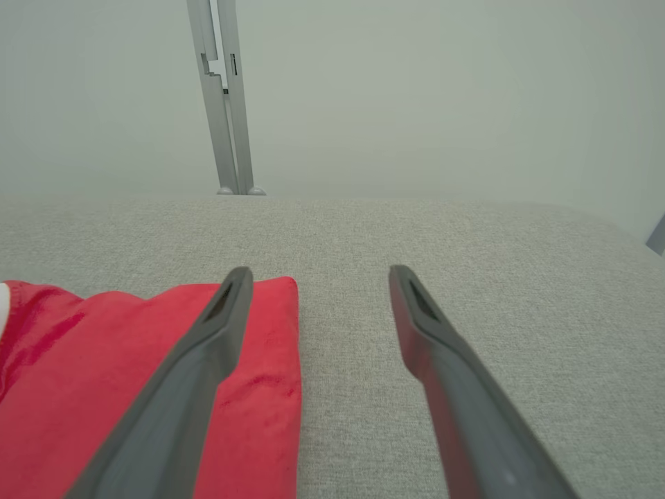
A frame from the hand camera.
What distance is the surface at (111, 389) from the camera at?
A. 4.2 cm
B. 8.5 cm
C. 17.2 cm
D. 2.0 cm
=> C. 17.2 cm
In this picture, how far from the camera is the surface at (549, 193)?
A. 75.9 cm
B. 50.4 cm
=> A. 75.9 cm
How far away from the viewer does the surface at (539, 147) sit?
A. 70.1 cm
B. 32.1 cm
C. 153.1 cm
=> A. 70.1 cm
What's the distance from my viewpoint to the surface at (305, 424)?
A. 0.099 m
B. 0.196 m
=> B. 0.196 m
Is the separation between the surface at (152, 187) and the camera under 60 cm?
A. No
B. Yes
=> A. No
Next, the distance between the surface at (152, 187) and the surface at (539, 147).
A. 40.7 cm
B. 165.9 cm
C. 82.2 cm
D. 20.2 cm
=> C. 82.2 cm
